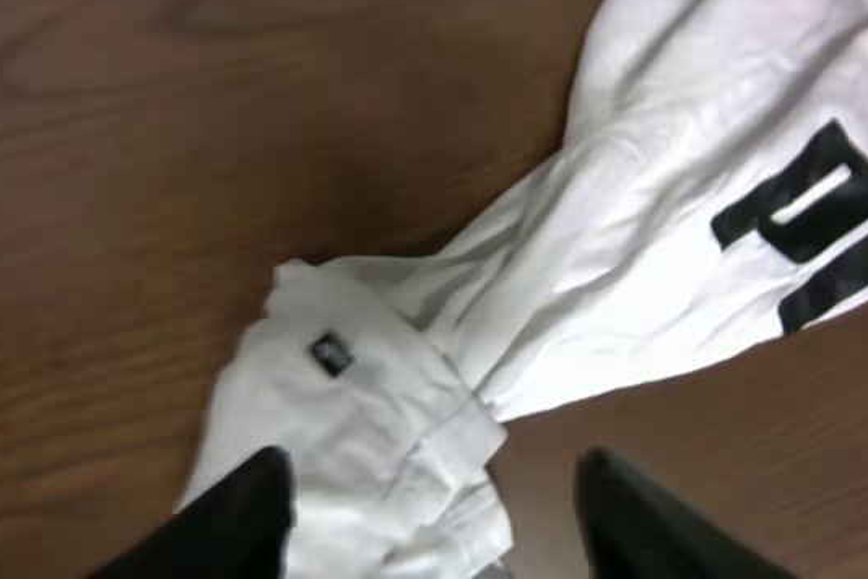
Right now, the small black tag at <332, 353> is 4.9 inches from the gripper tips.
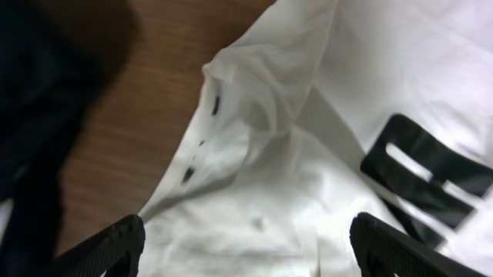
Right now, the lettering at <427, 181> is 6.2 inches from the gripper tips.
